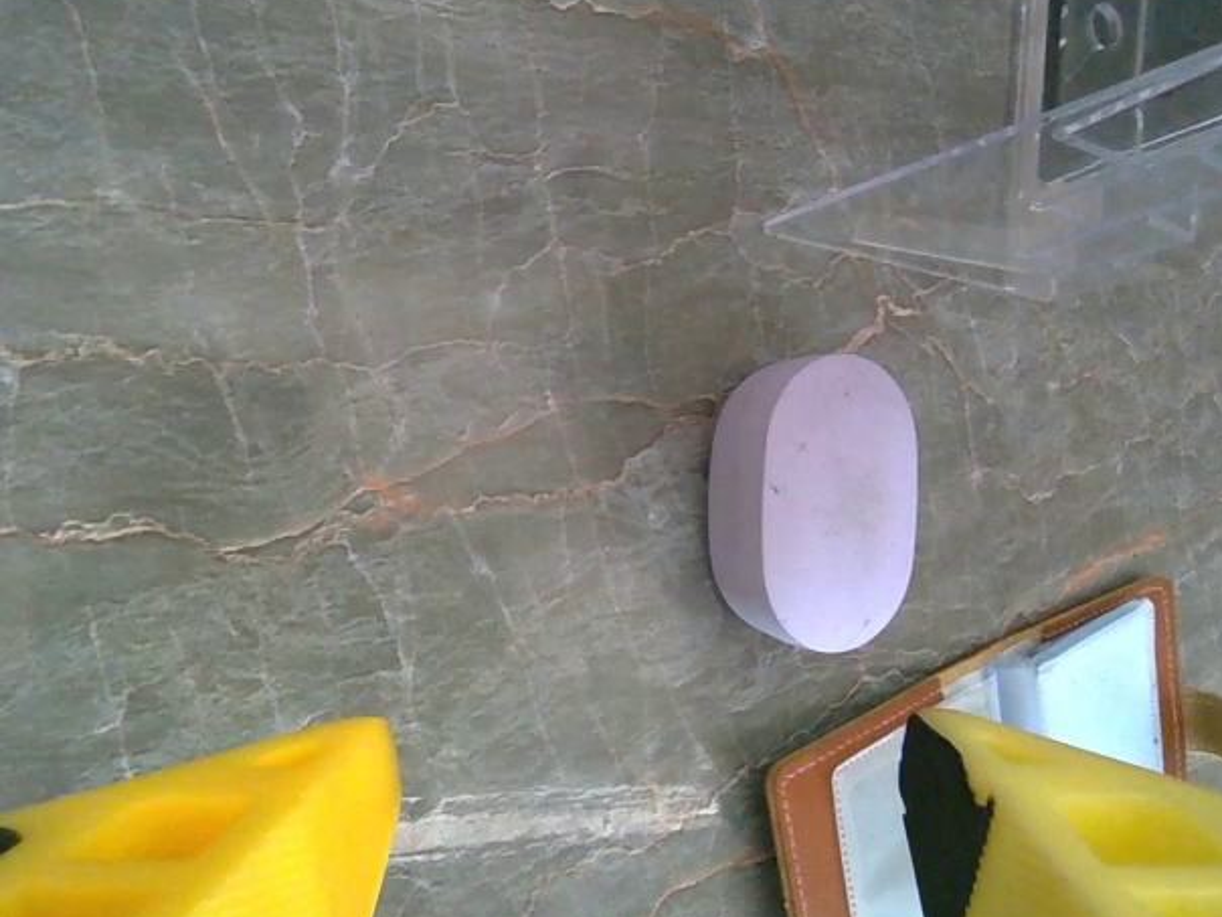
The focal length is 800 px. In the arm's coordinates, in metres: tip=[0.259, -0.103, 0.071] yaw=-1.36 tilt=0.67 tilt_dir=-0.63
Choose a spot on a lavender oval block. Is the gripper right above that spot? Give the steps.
Lavender oval block: at (816, 436)
Spot straight below the gripper: (480, 641)
Gap right in the image: about 0.058 m
Gap up in the image: about 0.037 m
Image right, in the arm's axes = (cos(yaw), sin(yaw)) = (cos(-1.36), sin(-1.36)) = (0.209, -0.978)
Image up, in the arm's axes = (-sin(yaw), cos(yaw)) = (0.978, 0.209)
Move = gap right * image right + gap up * image up = 0.058 * (0.209, -0.978) + 0.037 * (0.978, 0.209) = (0.048, -0.049) m
Goal = tip + move = (0.259, -0.103) + (0.048, -0.049) = (0.307, -0.152) m
Length of the move = sqrt(0.048^2 + (-0.049)^2) = 0.069 m
Lined up (within 0.02 m)? 0.069 >= 0.02, so no
